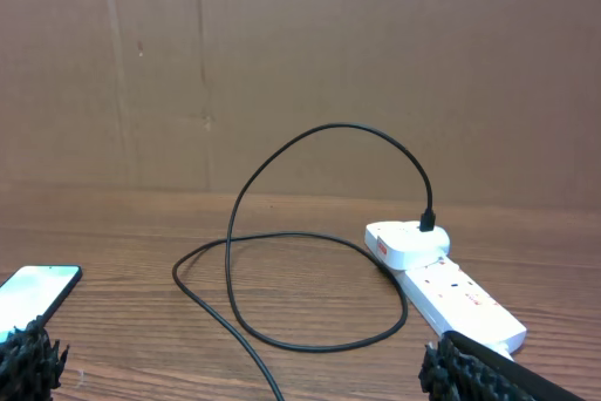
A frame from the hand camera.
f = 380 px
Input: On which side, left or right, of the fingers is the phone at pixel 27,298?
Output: left
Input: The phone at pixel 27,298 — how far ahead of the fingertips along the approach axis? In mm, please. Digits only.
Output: 243
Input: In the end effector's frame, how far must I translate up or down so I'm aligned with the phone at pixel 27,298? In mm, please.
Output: down 174
